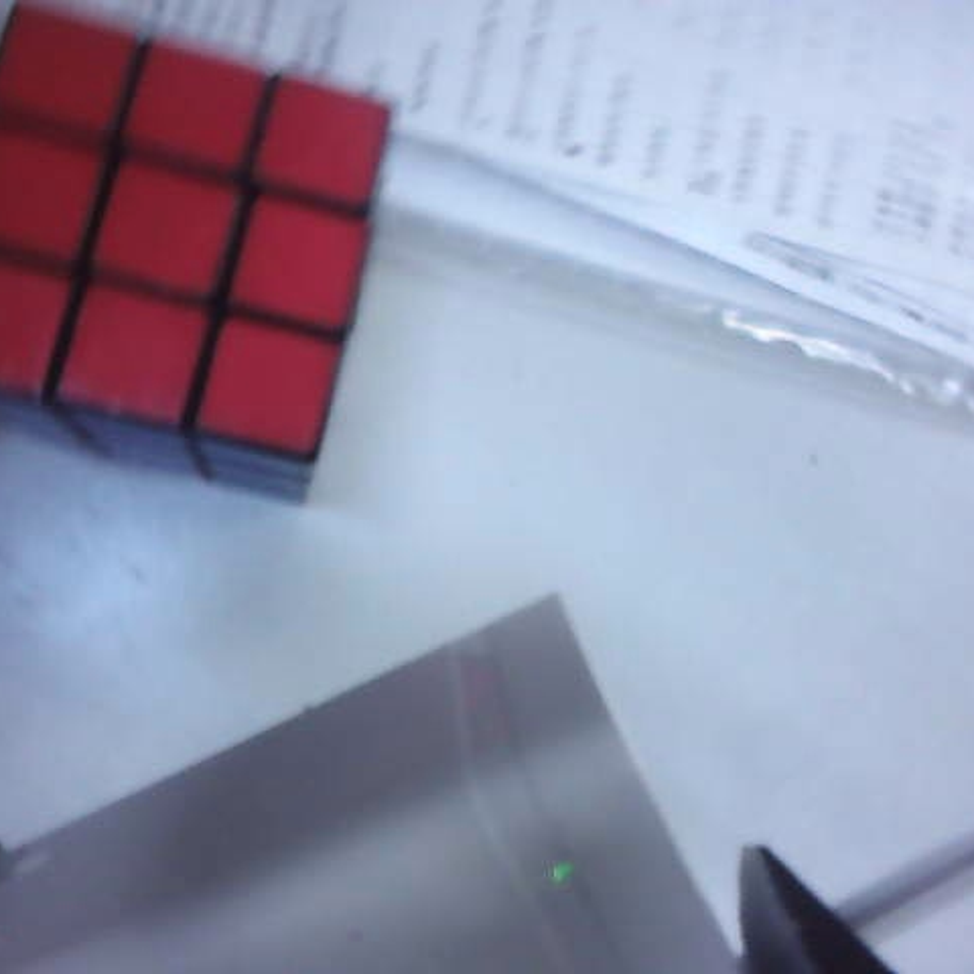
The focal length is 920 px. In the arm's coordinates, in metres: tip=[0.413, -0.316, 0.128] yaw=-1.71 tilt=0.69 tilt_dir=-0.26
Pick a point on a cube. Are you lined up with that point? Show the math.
Cube: pixel (297, 274)
Where the gripper would land if lowered vertically: (365, 761)
Offset right in the image ≈ -0.013 m
Offset up in the image ≈ 0.074 m
Image right, in the arm's axes = (cos(yaw), sin(yaw)) = (cos(-1.71), sin(-1.71)) = (-0.139, -0.990)
Image up, in the arm's axes = (-sin(yaw), cos(yaw)) = (0.990, -0.139)
Move = offset right · image right + offset up · image up = -0.013 · (-0.139, -0.990) + 0.074 · (0.990, -0.139) = (0.075, 0.003) m
New position = tip + move = (0.413, -0.316) + (0.075, 0.003) = (0.488, -0.313) m
Length of the move = √(0.075² + 0.003²) = 0.075 m
Lined up (within 0.02 m)? 0.075 ≥ 0.02, so no
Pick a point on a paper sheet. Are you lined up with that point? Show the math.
Paper sheet: pixel (879, 157)
Where the gripper would land if lowered vertically: (365, 761)
Offset right in the image ≈ 0.109 m
Offset up in the image ≈ 0.132 m
Image right, in the arm's axes = (cos(yaw), sin(yaw)) = (cos(-1.71), sin(-1.71)) = (-0.139, -0.990)
Image up, in the arm's axes = (-sin(yaw), cos(yaw)) = (0.990, -0.139)
Move = offset right · image right + offset up · image up = 0.109 · (-0.139, -0.990) + 0.132 · (0.990, -0.139) = (0.116, -0.126) m
New position = tip + move = (0.413, -0.316) + (0.116, -0.126) = (0.529, -0.442) m
Length of the move = √(0.116² + (-0.126)²) = 0.171 m
Lined up (within 0.02 m)? 0.171 ≥ 0.02, so no
